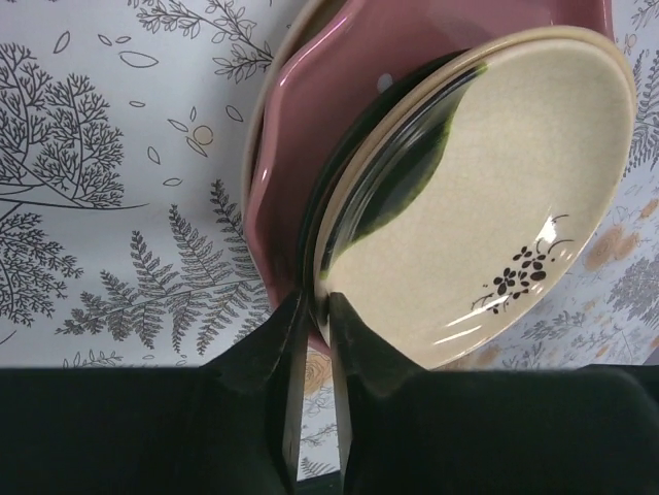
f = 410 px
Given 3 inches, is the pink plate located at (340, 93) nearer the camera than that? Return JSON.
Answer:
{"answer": false}
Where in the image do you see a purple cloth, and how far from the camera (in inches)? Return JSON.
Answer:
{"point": null, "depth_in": null}
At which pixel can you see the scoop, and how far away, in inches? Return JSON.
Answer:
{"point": null, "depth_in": null}
